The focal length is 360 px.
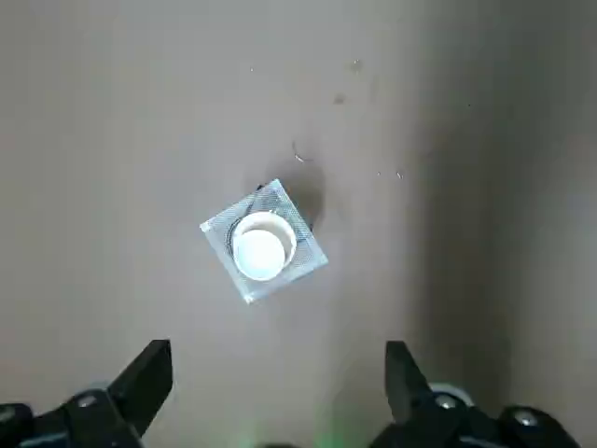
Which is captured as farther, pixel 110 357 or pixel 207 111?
pixel 110 357

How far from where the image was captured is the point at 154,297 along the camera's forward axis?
659 mm

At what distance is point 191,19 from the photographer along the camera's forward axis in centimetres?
55.1

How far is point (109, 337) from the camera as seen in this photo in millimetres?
687

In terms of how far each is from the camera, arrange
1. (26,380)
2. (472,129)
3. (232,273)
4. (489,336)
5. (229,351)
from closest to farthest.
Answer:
1. (232,273)
2. (472,129)
3. (489,336)
4. (229,351)
5. (26,380)

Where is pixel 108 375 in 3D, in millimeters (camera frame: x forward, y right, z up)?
(706, -377, -288)

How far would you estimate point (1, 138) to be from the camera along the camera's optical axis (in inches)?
24.52

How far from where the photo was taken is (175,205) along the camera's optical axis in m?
0.617

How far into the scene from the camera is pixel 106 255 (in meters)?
0.651

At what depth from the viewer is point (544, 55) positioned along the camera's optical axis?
0.512m

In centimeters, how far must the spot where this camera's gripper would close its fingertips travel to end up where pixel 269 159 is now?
46.0

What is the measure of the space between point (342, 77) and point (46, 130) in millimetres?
506

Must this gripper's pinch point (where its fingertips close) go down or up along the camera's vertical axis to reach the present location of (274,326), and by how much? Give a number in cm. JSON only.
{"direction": "down", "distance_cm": 12.3}

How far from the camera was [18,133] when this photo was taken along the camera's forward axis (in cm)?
61.8

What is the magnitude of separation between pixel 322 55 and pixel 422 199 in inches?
10.58

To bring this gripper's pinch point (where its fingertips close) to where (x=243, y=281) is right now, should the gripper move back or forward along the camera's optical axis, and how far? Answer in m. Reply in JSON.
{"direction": "forward", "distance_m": 0.339}

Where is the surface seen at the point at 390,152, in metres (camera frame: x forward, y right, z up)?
(0.563, 0.140, 0.119)

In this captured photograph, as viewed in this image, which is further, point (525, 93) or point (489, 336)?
point (489, 336)

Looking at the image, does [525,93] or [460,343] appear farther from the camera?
[460,343]

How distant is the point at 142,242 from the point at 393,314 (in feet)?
1.494

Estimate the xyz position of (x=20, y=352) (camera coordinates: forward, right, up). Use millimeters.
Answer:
(715, -556, -246)

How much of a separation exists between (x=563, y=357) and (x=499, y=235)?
0.245 m

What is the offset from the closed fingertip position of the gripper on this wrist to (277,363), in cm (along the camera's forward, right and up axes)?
(50.6, -3.3, -19.5)

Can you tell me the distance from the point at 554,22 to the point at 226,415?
843 millimetres

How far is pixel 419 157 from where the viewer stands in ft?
1.836

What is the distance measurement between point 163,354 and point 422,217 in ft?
1.682

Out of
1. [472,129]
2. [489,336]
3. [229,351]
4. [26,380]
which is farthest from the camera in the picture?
[26,380]
